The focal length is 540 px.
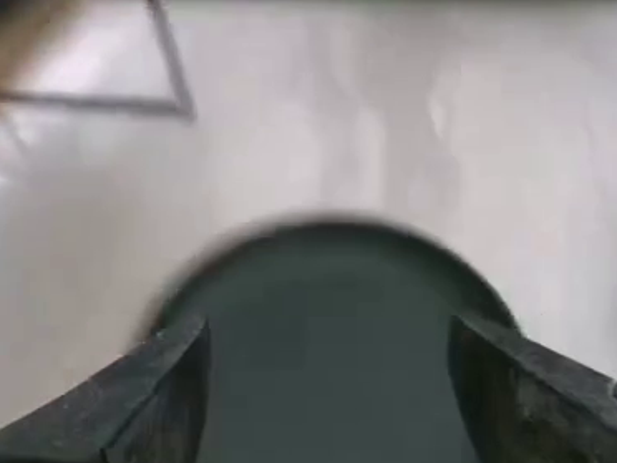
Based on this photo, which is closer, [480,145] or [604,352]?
[604,352]

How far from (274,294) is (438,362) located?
0.107 meters

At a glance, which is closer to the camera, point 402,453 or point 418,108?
point 402,453

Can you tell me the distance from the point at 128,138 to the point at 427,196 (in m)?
0.251

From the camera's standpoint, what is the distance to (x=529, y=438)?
0.077 metres

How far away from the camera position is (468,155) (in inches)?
15.72

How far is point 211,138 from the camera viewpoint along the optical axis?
1.441 ft

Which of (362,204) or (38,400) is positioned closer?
(38,400)

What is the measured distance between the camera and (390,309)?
32.6 cm

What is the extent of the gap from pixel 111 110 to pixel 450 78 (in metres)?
0.297

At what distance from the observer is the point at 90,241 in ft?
1.243

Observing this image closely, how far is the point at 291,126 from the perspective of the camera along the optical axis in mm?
439

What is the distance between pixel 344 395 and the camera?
0.290 metres

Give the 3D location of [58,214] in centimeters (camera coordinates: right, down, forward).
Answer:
(-19.1, -1.3, 39.9)

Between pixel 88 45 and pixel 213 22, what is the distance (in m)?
0.134

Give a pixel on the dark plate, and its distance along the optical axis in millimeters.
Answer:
[324,357], 307 millimeters

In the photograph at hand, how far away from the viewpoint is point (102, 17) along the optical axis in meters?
0.596

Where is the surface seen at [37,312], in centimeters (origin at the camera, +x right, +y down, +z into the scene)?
(-18.1, 5.4, 34.6)
